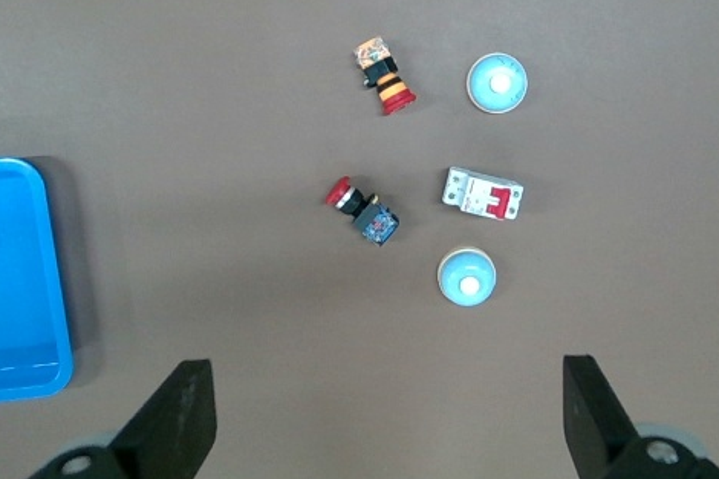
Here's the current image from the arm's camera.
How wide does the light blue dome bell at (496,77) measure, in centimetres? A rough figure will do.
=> 6
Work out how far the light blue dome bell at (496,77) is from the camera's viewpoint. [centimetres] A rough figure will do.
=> 60
